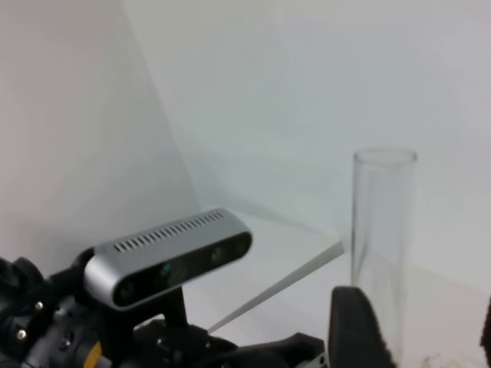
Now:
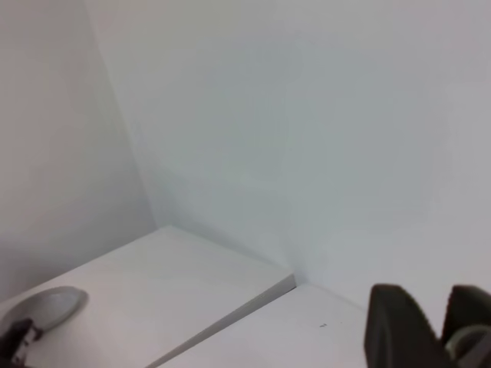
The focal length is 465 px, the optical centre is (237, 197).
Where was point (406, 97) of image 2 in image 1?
[449, 45]
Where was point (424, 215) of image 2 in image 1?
[473, 164]
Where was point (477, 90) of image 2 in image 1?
out of view
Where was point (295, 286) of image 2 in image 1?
[343, 252]
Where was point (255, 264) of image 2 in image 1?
[301, 234]
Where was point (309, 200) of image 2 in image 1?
[353, 163]
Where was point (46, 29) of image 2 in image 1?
[88, 20]
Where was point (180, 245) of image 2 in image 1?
hidden
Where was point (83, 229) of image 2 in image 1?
[132, 213]
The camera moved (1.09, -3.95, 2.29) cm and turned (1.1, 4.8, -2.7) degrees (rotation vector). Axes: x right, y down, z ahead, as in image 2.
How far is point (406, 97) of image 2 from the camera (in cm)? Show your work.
Same point in image 1: (449, 45)
Lens distortion: small
Without the rotation = (449, 45) rotated by (-1.1, -4.8, 2.7) degrees = (409, 69)
Parallax in y = 69 - 97 = -28 px
Pixels from centre = 69 - 197 = -128 px
Depth = (focal length * move down - pixels from centre * move ahead) / parallax = (465 * (-3.95) - (-128) * 2.29) / (-28) = (-1836.75 - (-293.12)) / (-28) = -1543.63 / (-28) = 55.1 cm
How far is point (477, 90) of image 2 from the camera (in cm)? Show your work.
Same point in image 1: out of view, so can't triangulate
Depth ~ 48.5 cm
